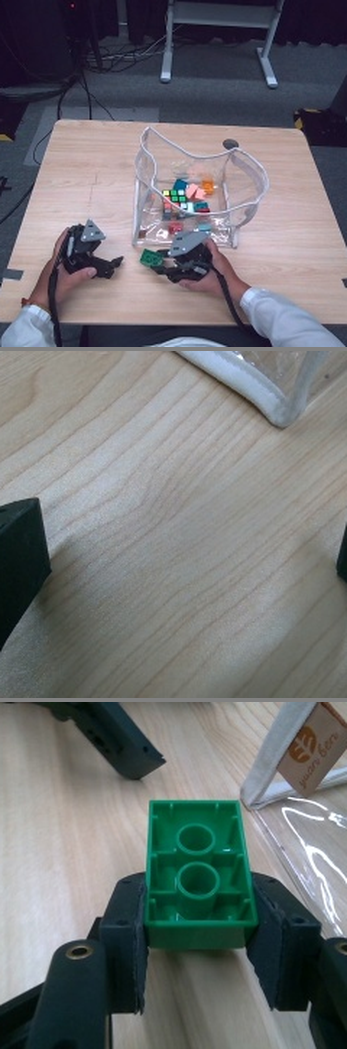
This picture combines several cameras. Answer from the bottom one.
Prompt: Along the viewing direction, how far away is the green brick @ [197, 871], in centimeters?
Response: 8.6

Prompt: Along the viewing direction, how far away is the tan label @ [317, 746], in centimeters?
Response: 11.0

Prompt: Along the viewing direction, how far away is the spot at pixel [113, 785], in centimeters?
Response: 16.0

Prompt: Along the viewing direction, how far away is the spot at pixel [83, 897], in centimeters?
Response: 12.5

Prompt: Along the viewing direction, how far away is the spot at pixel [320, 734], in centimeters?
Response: 10.7

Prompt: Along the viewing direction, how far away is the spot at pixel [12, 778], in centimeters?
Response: 16.2

